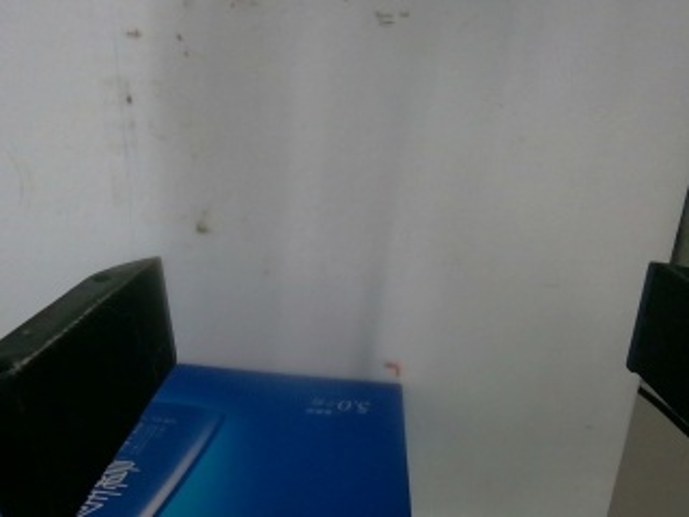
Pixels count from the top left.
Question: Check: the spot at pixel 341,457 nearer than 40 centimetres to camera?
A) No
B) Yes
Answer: B) Yes

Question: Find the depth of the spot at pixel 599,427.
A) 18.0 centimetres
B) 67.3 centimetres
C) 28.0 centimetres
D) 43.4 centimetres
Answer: C) 28.0 centimetres

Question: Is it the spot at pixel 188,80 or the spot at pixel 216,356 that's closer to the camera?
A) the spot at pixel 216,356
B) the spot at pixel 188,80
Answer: B) the spot at pixel 188,80

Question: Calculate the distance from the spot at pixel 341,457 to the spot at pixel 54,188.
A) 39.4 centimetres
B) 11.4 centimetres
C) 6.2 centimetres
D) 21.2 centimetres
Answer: D) 21.2 centimetres

